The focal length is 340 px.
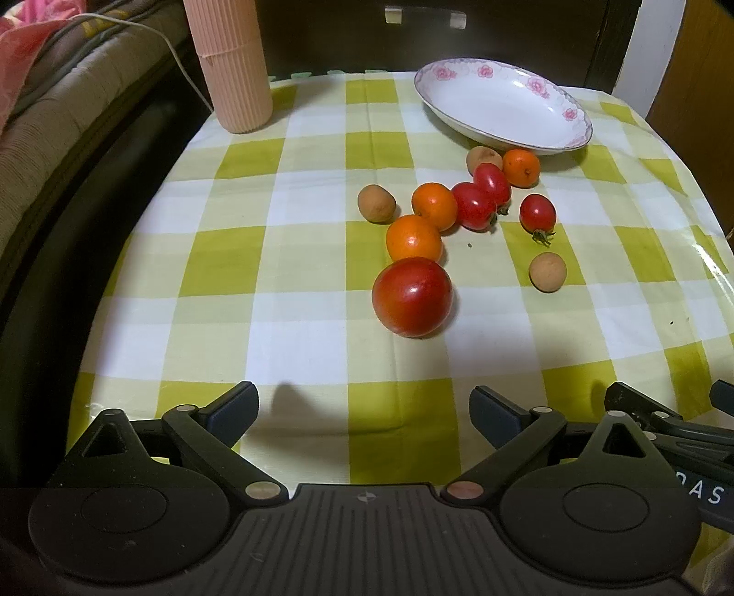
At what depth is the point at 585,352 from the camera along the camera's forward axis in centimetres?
18.8

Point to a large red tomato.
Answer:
(411,297)

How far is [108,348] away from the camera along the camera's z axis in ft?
0.601

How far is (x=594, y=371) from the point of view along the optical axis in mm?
181

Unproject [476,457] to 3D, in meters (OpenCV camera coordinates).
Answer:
(0.057, 0.076, 0.161)

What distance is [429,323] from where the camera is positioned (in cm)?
17.4

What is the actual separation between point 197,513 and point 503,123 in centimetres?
37.2

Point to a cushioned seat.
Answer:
(55,106)

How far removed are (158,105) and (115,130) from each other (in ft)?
0.279

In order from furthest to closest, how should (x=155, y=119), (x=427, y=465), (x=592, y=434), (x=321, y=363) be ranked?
1. (x=155, y=119)
2. (x=321, y=363)
3. (x=427, y=465)
4. (x=592, y=434)

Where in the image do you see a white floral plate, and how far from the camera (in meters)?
(504, 107), 0.306 meters

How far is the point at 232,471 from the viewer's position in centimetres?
6.5

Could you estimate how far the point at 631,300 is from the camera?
0.665 feet

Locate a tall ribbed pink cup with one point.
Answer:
[231, 63]

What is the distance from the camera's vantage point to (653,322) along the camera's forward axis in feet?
0.633

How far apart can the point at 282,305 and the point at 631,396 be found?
20.0cm

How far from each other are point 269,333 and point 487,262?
0.149 metres

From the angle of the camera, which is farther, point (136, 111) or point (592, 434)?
point (136, 111)

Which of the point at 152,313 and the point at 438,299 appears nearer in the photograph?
the point at 438,299

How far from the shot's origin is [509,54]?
0.311 metres

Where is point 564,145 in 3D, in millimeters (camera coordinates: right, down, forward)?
(192, -161, 264)
